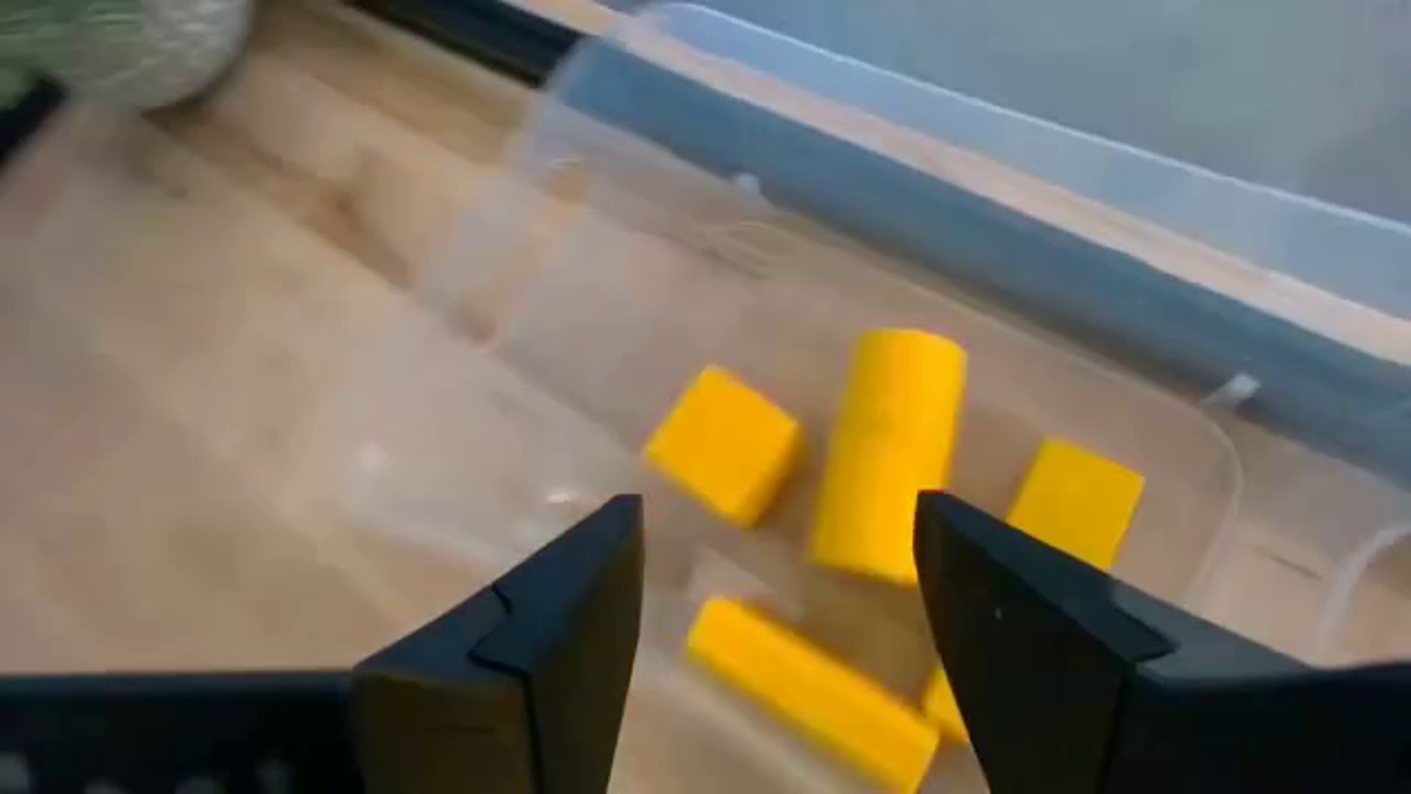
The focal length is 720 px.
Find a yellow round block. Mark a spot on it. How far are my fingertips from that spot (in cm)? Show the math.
Where the fingertips would meet: at (788, 521), depth ≈ 10.9 cm
Yellow round block: at (894, 428), depth ≈ 17.8 cm
Ahead = object depth - fingertip depth = 17.8 - 10.9 = 6.9 cm
Right of the fingertips ≈ 3.3 cm
Down from the fingertips ≈ -1.1 cm
Total distance = √(ahead² + right² + down²) = √(6.9² + 3.3² + (-1.1)²) = 7.7 cm
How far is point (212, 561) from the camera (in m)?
0.253
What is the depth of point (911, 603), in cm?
19.7
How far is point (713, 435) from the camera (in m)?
0.188
